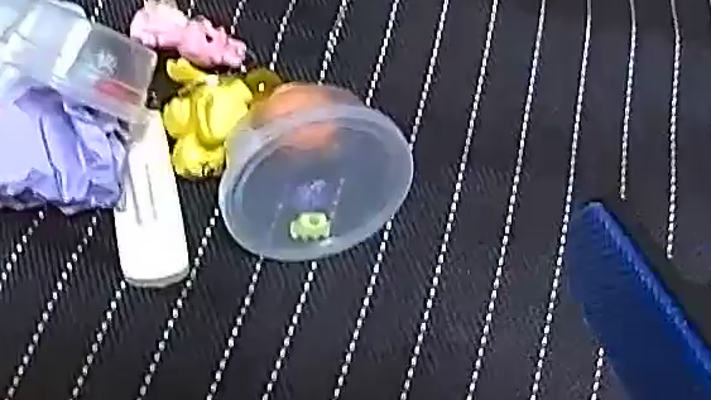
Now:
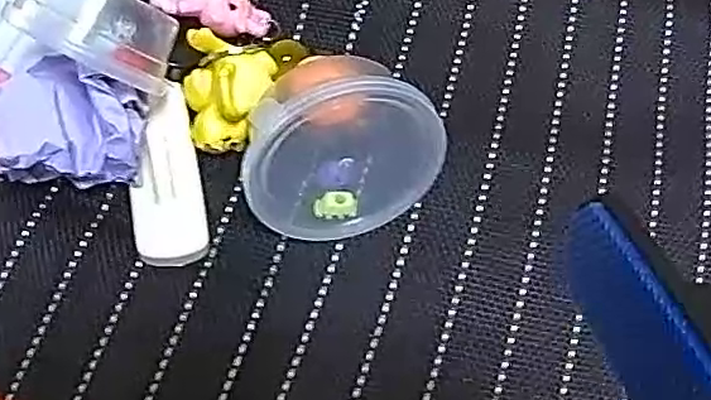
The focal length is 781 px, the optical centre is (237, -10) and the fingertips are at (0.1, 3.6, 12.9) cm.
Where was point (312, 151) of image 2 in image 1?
[286, 176]
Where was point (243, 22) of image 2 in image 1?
[219, 52]
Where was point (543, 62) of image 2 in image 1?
[510, 85]
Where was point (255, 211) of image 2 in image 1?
[233, 233]
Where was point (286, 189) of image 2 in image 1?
[261, 212]
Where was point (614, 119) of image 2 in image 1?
[579, 139]
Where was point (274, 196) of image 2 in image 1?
[250, 218]
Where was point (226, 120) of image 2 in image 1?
[204, 147]
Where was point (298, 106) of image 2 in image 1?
[272, 133]
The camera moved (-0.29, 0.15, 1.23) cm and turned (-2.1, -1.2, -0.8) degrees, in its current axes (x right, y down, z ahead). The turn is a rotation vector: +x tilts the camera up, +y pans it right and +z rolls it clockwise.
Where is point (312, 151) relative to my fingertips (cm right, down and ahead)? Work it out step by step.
In image 1: (286, 176)
Lens distortion: too large to triangulate
Depth by eye ≈ 21.3 cm
Right of the camera = (x - centre x) × depth / focal length = (312 - 237) × 21.3 / 781 = 2.0 cm
Down from the camera = (y - centre y) × depth / focal length = (151 - (-10)) × 21.3 / 781 = 4.4 cm
From the fingertips = (right, down, depth) - fingertips = (2.0, 4.4, 21.3) - (0.1, 3.6, 12.9) = (1.9, 0.8, 8.4) cm
Would the fingertips close on that exact spot? no
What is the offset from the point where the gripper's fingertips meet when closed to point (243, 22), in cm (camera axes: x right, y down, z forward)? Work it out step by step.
In image 1: (219, 52)
Lens distortion: small
With the camera's turn undone = (219, 52) rotated by (2.1, 1.2, 0.8) degrees = (235, 23)
Parallax in x = 235 - 243 = -8 px, too small to triangulate
Depth by eye ≈ 28.0 cm
Right of the camera = (x - centre x) × depth / focal length = (243 - 237) × 28.0 / 781 = 0.2 cm
Down from the camera = (y - centre y) × depth / focal length = (22 - (-10)) × 28.0 / 781 = 1.1 cm
From the fingertips = (right, down, depth) - fingertips = (0.2, 1.1, 28.0) - (0.1, 3.6, 12.9) = (0.1, -2.5, 15.1) cm
Would the fingertips close on that exact spot? no
